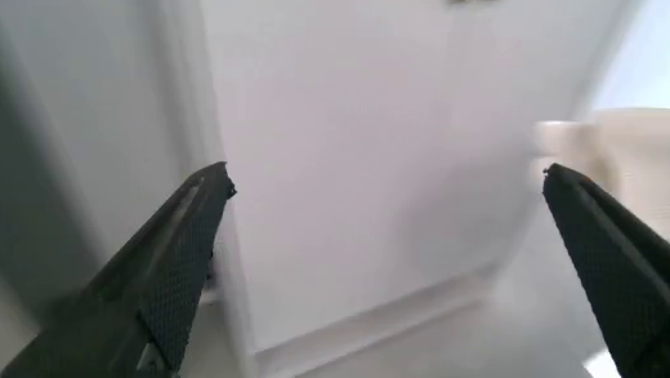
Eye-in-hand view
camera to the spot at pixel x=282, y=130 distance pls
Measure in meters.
About 0.304 meters.

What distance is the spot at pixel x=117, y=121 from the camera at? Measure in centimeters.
About 47.5 centimeters.

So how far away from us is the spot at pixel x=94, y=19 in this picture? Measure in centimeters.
About 41.4 centimeters.

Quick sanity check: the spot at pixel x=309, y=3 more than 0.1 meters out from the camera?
Yes.

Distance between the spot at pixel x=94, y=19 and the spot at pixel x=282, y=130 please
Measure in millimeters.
About 252 millimeters.

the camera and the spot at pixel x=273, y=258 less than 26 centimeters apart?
No.

